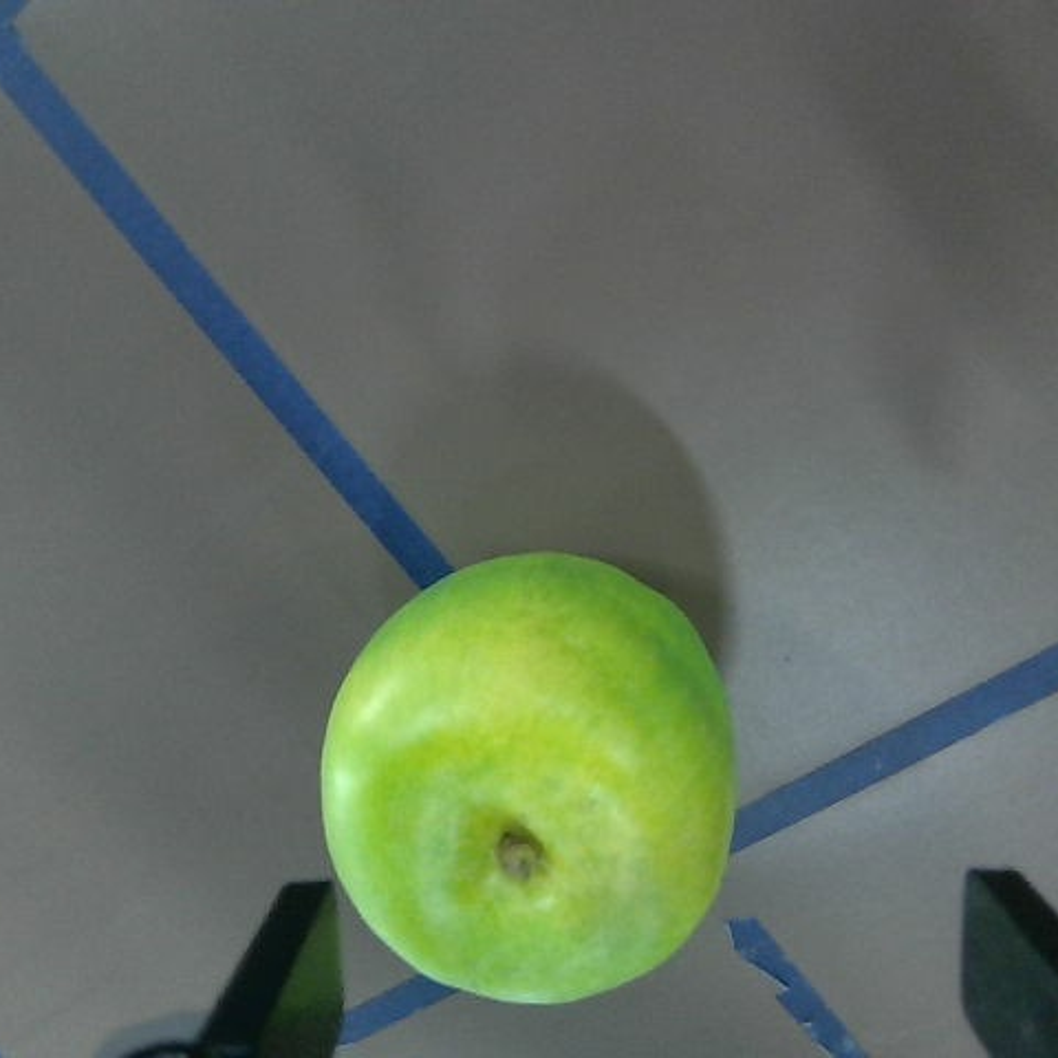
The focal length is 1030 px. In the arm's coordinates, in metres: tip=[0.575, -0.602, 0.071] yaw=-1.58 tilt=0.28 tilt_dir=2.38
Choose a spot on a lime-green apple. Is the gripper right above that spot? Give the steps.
Lime-green apple: at (527, 776)
Going straight down, the gripper lands at: (652, 857)
Error right in the image ≈ -0.020 m
Error up in the image ≈ 0.015 m
Image right, in the arm's axes = (cos(yaw), sin(yaw)) = (cos(-1.58), sin(-1.58)) = (-0.009, -1.000)
Image up, in the arm's axes = (-sin(yaw), cos(yaw)) = (1.000, -0.009)
Move = error right · image right + error up · image up = -0.020 · (-0.009, -1.000) + 0.015 · (1.000, -0.009) = (0.015, 0.020) m
Target = tip + move = (0.575, -0.602) + (0.015, 0.020) = (0.590, -0.582) m
Length of the move = √(0.015² + 0.020²) = 0.025 m
Lined up (within 0.02 m)? 0.025 ≥ 0.02, so no
